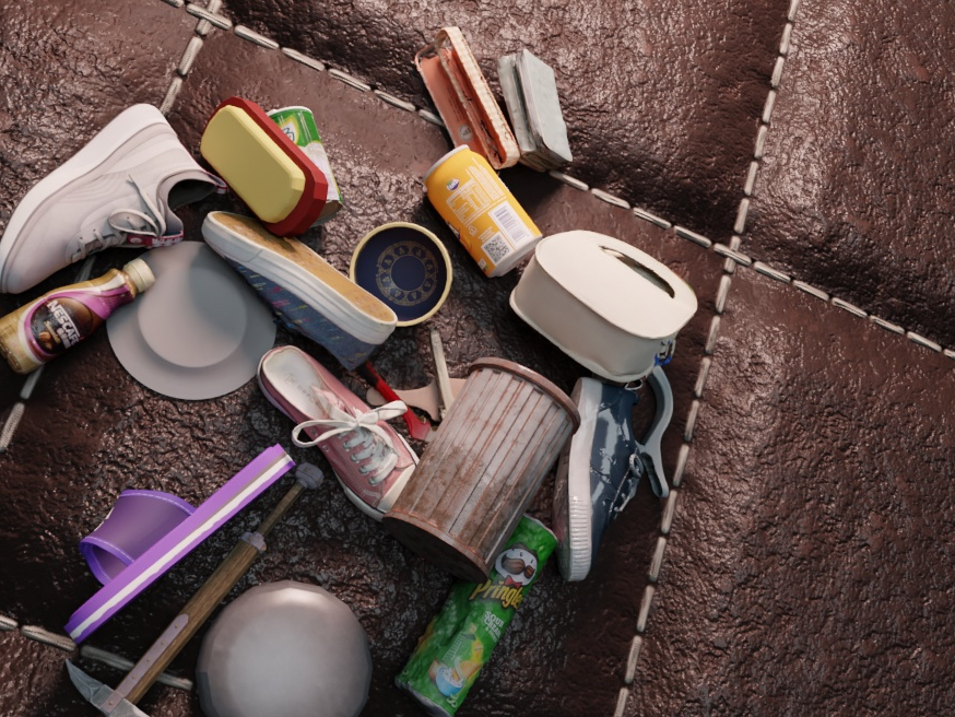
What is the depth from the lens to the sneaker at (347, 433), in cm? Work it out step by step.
Edges: (270, 349), (405, 485)
Actual span parallel to the image plane ≈ 20.0 cm
Span in pixels = √((405 − 270)² + (485 − 349)²) = 192 px
Focal length ≈ 1000 px
Depth = focal length × actual span / span in pixels = 1000 × 20.0 / 192 = 104.2 cm
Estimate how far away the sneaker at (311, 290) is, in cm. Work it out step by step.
Edges: (205, 217), (380, 346)
Actual span parallel to the image plane ≈ 23.4 cm
Span in pixels = √((380 − 205)² + (346 − 217)²) = 217 px
Depth = focal length × actual span / span in pixels = 1000 × 23.4 / 217 = 107.8 cm
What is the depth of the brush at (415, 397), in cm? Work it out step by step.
Edges: (365, 395), (461, 390)
Actual span parallel to the image plane ≈ 10.8 cm
Span in pixels = √((461 − 365)² + (395 − 390)²) = 96 px
Depth = focal length × actual span / span in pixels = 1000 × 10.8 / 96 = 112.5 cm
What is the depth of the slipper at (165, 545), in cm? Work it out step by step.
Edges: (67, 634), (285, 452)
Actual span parallel to the image plane ≈ 27.5 cm
Span in pixels = √((285 − 67)² + (634 − 452)²) = 284 px
Depth = focal length × actual span / span in pixels = 1000 × 27.5 / 284 = 96.8 cm
